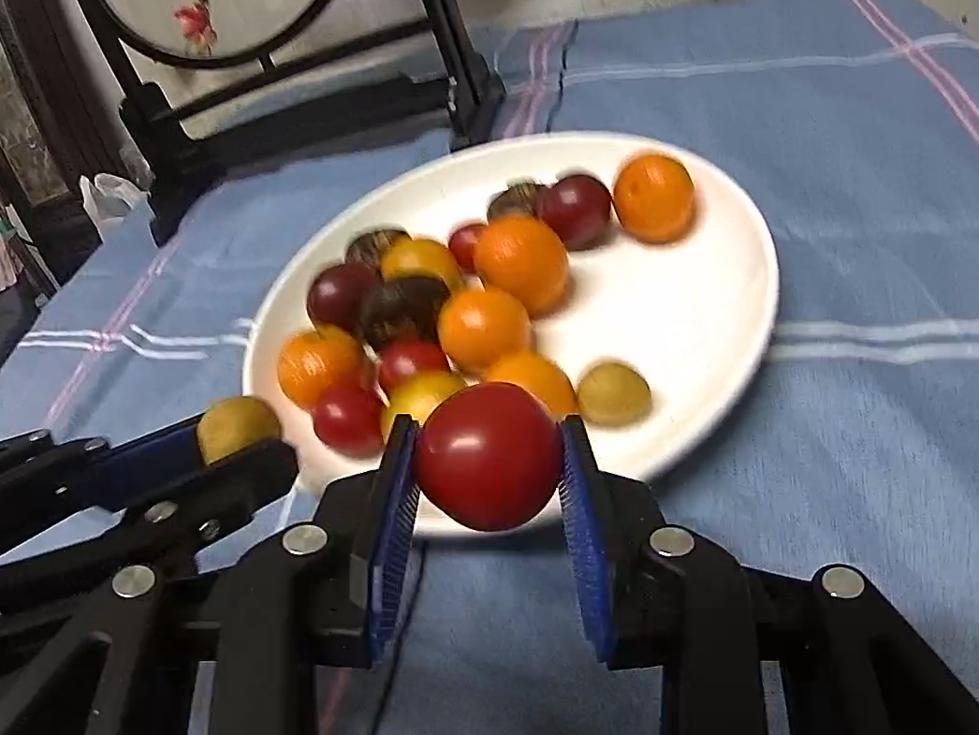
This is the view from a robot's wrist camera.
Sweeping the orange @ (655, 192) away from the red tomato @ (489, 449) means moving it which way in the image, left or right? right
Compared with panning right, does panning the camera left carry more or less chance of the plate @ (686, 310) blocking the middle of the view? less
